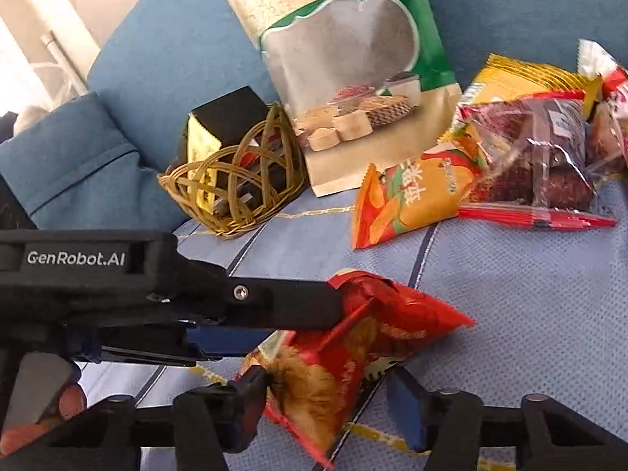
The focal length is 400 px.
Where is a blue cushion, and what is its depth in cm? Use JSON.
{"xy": [73, 169], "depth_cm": 48.3}
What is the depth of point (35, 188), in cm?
44.0
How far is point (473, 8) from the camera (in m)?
0.242
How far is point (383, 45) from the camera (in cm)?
25.2
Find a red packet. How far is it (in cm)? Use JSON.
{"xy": [315, 368], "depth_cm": 14.4}
